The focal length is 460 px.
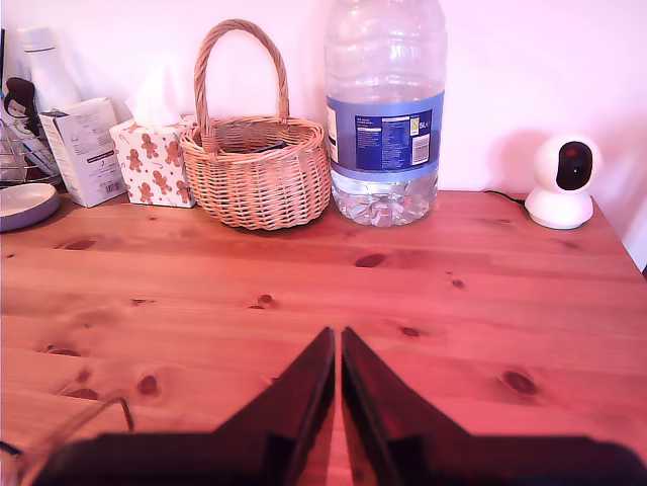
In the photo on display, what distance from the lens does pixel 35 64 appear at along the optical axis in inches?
27.63

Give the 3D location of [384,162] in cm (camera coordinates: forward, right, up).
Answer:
(59.2, 7.0, 10.7)

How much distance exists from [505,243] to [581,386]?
0.241m

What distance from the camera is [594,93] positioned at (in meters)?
0.629

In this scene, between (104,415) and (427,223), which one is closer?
(104,415)

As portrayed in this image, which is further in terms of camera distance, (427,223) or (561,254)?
(427,223)

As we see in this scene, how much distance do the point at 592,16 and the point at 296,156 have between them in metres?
0.415

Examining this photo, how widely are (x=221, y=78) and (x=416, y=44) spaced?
33.2 centimetres

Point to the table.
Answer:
(475, 305)

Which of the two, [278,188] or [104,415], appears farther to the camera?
[278,188]

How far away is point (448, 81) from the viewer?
656 millimetres

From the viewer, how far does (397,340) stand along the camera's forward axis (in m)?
0.454

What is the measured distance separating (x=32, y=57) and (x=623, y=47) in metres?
0.839

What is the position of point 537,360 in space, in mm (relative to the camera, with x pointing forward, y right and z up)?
(421, 189, -106)

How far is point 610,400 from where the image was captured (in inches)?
14.91

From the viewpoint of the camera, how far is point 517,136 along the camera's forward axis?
680 millimetres

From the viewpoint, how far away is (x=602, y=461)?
0.173 ft

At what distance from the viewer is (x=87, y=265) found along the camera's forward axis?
0.609m
